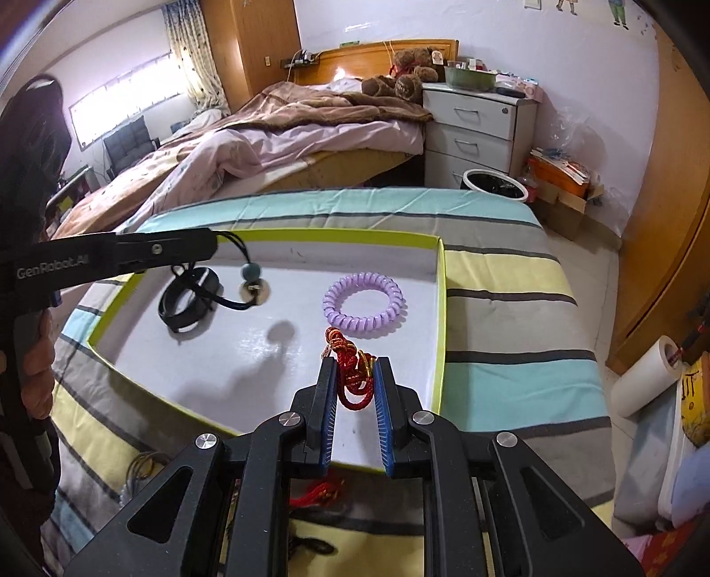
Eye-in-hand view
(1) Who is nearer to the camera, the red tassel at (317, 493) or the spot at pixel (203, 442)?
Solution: spot at pixel (203, 442)
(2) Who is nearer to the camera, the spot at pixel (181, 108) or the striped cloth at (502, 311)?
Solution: striped cloth at (502, 311)
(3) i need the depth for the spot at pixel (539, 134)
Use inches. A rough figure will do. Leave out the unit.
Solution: 35
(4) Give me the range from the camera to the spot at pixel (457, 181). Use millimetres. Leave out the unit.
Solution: 1048
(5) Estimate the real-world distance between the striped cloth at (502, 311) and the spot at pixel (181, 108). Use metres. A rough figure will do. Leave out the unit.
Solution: 3.08
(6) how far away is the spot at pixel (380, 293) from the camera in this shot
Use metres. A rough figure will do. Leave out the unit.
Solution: 0.20
